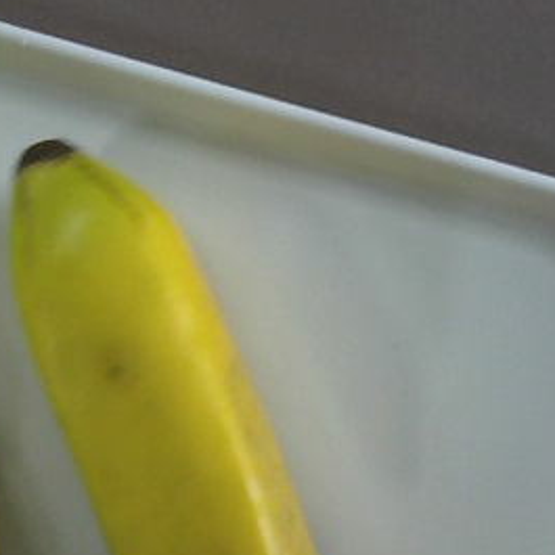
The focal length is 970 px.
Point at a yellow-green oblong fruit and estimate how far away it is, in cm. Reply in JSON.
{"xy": [170, 436], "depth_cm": 16.8}
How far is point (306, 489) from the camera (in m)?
0.199
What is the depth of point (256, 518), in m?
0.167
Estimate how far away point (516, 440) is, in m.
0.197
